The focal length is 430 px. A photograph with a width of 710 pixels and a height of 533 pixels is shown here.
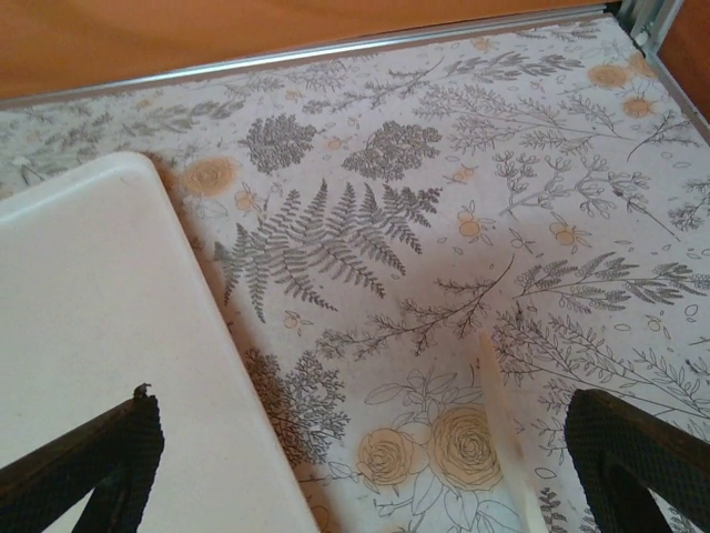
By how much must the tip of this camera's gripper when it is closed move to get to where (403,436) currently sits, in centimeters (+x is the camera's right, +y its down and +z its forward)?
(2.1, 5.0, 11.8)

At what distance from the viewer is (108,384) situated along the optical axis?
9.43 inches

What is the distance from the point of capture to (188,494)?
0.682 ft

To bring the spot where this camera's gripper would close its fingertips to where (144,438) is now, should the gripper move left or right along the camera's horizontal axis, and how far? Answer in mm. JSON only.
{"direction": "left", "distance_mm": 46}

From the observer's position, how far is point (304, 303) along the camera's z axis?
0.842ft

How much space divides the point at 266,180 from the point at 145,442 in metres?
0.244

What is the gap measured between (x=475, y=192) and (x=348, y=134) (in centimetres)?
10.6

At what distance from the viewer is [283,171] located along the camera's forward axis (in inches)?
12.31

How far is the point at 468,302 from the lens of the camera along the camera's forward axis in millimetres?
247

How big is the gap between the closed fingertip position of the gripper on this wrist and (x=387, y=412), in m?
0.131

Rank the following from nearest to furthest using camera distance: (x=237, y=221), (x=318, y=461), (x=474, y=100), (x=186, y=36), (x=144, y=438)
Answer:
(x=144, y=438) < (x=318, y=461) < (x=237, y=221) < (x=474, y=100) < (x=186, y=36)

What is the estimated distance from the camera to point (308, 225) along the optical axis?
0.286m

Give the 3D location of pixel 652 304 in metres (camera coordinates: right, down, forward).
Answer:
(0.163, 0.019, 0.235)

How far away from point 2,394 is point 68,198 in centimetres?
14.6

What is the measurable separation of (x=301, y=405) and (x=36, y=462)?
0.168 meters

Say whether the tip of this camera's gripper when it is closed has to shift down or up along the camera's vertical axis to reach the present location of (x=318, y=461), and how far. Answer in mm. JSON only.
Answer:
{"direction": "down", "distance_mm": 61}

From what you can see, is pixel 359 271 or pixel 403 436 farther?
pixel 359 271

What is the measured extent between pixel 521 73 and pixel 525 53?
27 millimetres

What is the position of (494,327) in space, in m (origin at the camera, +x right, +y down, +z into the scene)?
(0.076, 0.031, 0.238)

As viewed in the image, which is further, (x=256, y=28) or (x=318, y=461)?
(x=256, y=28)

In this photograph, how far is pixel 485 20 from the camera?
395 millimetres

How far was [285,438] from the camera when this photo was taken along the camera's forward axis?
0.219 meters

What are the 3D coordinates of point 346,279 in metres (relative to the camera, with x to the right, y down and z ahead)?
(-0.006, 0.005, 0.262)

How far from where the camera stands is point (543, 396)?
0.710 ft

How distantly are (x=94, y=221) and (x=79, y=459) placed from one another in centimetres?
27.8

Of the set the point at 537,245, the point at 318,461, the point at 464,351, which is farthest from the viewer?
the point at 537,245
